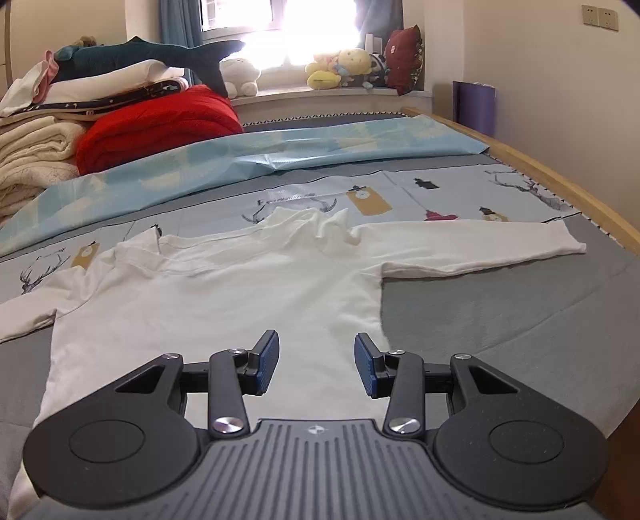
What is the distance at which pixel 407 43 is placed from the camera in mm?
1103

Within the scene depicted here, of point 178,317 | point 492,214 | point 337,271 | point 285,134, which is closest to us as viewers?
point 178,317

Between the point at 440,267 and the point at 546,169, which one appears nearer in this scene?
the point at 440,267

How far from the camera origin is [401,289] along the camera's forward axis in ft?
1.22

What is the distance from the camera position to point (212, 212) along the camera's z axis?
0.58 meters

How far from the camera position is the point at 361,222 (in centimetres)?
51.2

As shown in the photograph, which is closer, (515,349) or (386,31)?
(515,349)

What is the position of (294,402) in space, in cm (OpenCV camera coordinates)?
(-2.1, 12.3, 25.4)

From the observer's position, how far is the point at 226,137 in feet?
2.61

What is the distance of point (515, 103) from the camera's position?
3.171 feet

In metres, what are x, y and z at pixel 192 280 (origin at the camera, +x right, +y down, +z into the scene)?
(-0.181, 0.017, 0.407)

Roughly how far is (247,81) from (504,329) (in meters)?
1.42

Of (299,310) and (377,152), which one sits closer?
(299,310)

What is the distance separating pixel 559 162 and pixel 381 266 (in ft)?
3.57

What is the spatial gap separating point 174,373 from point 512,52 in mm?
1554

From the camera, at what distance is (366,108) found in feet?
4.30

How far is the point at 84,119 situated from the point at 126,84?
203 millimetres

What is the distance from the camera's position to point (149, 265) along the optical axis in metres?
0.43

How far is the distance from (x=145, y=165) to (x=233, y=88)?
0.70 meters

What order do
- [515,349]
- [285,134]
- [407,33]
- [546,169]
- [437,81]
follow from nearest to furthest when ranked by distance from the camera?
[515,349], [546,169], [285,134], [407,33], [437,81]

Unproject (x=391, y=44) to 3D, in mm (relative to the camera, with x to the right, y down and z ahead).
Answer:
(388, -1179, 1211)

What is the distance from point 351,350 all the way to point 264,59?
2152 millimetres

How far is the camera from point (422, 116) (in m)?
1.00
